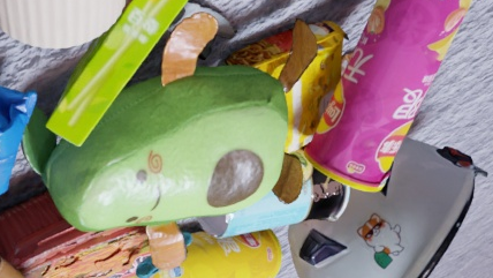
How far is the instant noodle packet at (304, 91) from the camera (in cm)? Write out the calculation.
Opposite edges: (237, 49), (304, 146)
Actual span ≈ 9.8 cm
Span in the image = √((304 - 237)² + (146 - 49)²) = 118 px
Focal length ≈ 1060 px
Depth = focal length × actual span / span in the image = 1060 × 9.8 / 118 = 88.0 cm
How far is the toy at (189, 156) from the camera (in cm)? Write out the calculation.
Opposite edges: (57, 212), (318, 41)
Actual span ≈ 22.5 cm
Span in the image = √((318 - 57)² + (212 - 41)²) = 312 px
Depth = focal length × actual span / span in the image = 1060 × 22.5 / 312 = 76.4 cm
